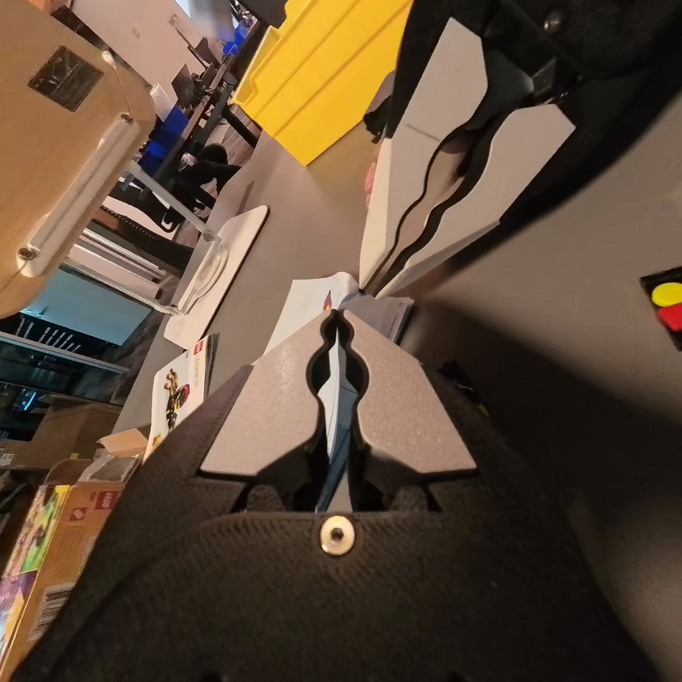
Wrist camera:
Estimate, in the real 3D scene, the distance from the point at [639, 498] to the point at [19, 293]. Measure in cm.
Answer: I get 45.2 centimetres.
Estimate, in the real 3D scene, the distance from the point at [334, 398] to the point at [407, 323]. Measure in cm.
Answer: I get 6.2 centimetres.
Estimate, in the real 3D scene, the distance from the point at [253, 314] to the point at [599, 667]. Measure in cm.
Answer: I get 29.9 centimetres.
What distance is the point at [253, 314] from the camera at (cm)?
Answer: Around 29.9 centimetres.
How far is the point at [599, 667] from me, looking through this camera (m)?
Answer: The depth is 0.038 metres.
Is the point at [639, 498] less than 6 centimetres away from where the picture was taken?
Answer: no
